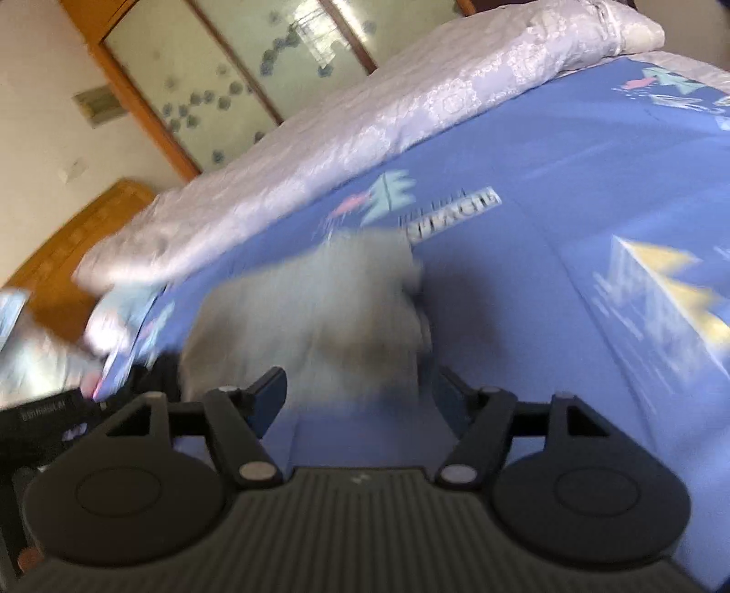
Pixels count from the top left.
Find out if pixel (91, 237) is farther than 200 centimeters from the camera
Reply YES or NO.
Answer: NO
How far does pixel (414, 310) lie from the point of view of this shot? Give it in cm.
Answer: 30.2
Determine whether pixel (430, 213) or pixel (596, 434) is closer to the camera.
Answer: pixel (596, 434)
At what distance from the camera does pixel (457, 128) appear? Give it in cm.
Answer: 57.8
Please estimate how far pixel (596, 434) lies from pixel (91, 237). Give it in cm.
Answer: 167.6
